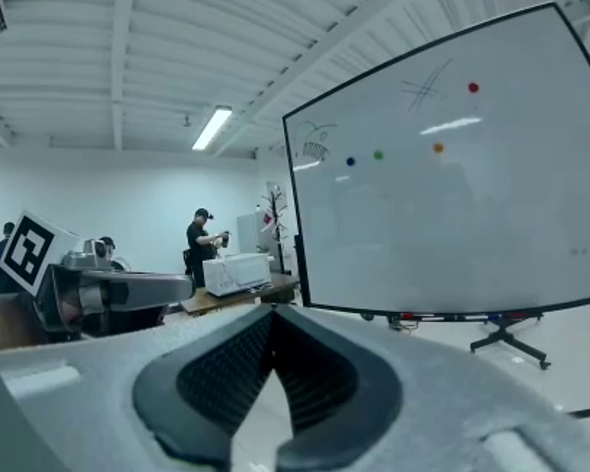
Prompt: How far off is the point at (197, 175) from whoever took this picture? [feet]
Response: 12.1

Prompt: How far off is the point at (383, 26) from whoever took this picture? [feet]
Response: 4.9

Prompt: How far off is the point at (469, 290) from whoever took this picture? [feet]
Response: 2.0

